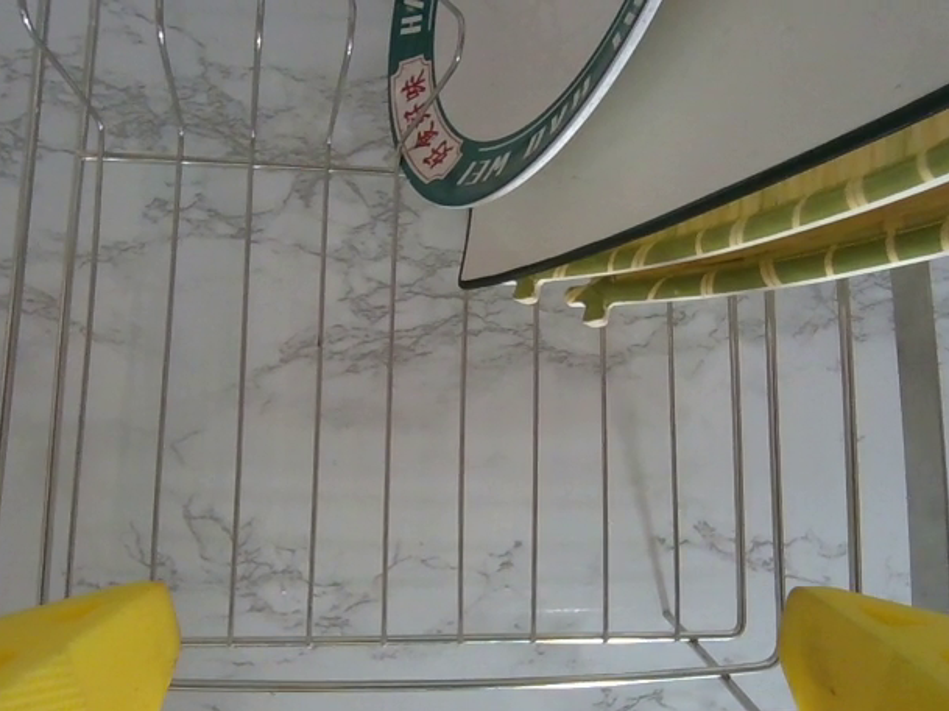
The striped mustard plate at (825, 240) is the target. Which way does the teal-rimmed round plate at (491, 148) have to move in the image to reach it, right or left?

Right.

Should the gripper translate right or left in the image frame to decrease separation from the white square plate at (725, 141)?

Right.

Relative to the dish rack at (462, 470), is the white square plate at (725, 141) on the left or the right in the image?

Right.

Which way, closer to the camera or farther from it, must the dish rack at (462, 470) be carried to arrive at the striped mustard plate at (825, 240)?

Closer.

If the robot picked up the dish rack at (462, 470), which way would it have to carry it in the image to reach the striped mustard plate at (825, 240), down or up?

Up.

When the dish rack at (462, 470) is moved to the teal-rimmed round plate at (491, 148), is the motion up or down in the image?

Up.

